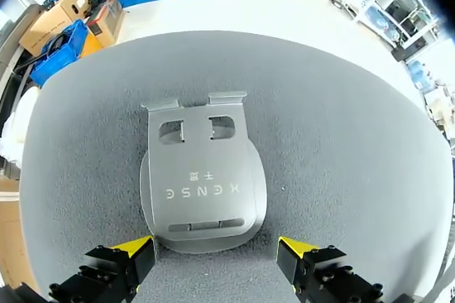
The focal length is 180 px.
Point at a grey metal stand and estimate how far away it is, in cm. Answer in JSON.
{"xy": [202, 183], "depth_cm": 9.5}
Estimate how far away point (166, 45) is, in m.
0.12
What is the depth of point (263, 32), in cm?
12.5
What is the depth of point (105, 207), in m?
0.11
